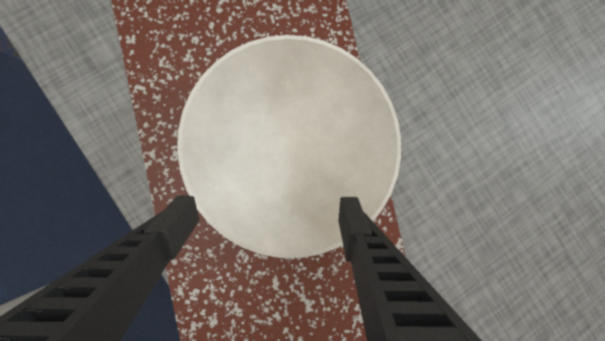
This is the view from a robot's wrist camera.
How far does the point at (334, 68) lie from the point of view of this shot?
8.2 inches
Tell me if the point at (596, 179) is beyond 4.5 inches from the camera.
yes
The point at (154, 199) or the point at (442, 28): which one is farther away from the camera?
the point at (442, 28)
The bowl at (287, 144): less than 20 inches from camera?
yes
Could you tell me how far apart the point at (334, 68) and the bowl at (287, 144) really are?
3.2 inches
